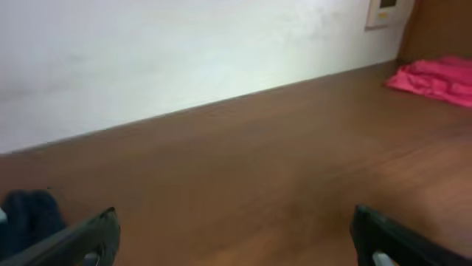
the navy garment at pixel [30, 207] ahead of fingertips along the approach axis (centimetres): 18
the navy garment left-right relation to gripper: left
